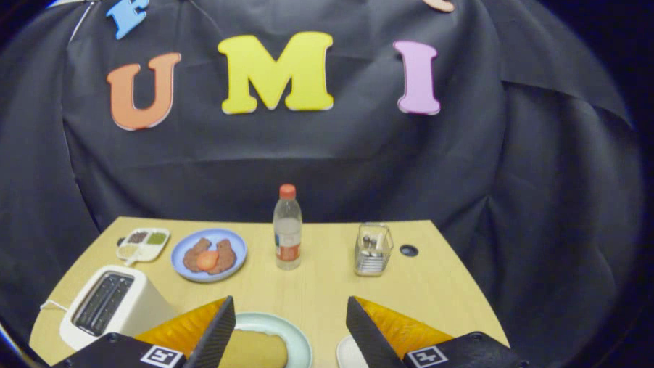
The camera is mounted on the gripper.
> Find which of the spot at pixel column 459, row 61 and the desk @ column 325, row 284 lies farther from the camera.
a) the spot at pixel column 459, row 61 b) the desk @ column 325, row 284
a
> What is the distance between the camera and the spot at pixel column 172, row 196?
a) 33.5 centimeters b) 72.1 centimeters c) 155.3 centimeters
b
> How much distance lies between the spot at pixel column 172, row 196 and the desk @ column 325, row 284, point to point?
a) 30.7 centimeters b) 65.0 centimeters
b
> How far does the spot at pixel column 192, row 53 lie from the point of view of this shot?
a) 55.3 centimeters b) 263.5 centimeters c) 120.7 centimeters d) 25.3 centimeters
a
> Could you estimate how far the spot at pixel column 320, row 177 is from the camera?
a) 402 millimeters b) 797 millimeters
b
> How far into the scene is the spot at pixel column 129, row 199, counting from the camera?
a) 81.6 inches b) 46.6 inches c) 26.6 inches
c
